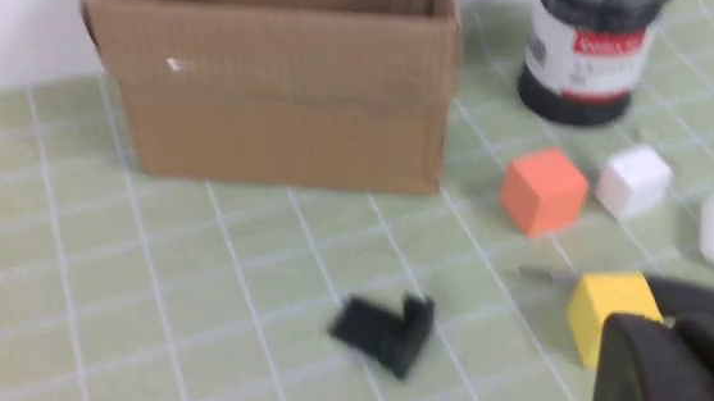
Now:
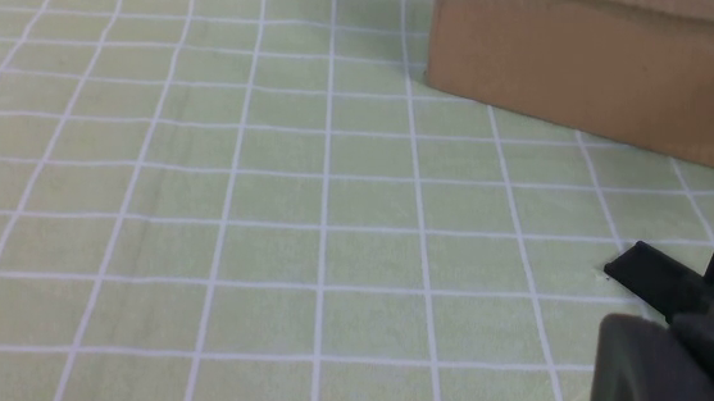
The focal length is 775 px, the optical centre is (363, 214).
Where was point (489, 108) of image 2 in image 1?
[207, 184]
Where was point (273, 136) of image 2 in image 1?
[8, 284]
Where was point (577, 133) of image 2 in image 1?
[289, 191]
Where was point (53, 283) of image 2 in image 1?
out of view
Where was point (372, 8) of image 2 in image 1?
[72, 94]
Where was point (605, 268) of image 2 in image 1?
[329, 329]
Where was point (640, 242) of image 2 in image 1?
[351, 296]
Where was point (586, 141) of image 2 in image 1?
[297, 197]
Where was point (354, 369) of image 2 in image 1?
out of view
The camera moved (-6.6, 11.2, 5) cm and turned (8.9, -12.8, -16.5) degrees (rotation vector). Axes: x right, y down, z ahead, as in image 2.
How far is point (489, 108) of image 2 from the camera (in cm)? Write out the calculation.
In image 1: (207, 184)
Lens distortion: small
Corrected for the turn = (207, 184) rotated by (-8.9, 12.8, 16.5) degrees = (377, 285)
Parallax in y = 285 − 108 = 177 px
Pixels from centre = 285 − 214 = 71 px
Depth = (focal length × move down − pixels from centre × move ahead) ÷ parallax = (775 × 11.2 − 71 × 5) ÷ 177 = (8680 − 355) ÷ 177 = 8325 ÷ 177 = 47.0 cm
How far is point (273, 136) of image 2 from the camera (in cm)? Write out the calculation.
In image 1: (8, 284)
Lens distortion: small
Corrected for the turn = (8, 284) rotated by (-8.9, 12.8, 16.5) degrees = (174, 322)
Parallax in y = 322 − 136 = 186 px
Pixels from centre = 322 − 214 = 108 px
Depth = (focal length × move down − pixels from centre × move ahead) ÷ parallax = (775 × 11.2 − 108 × 5) ÷ 186 = (8680 − 540) ÷ 186 = 8140 ÷ 186 = 43.8 cm
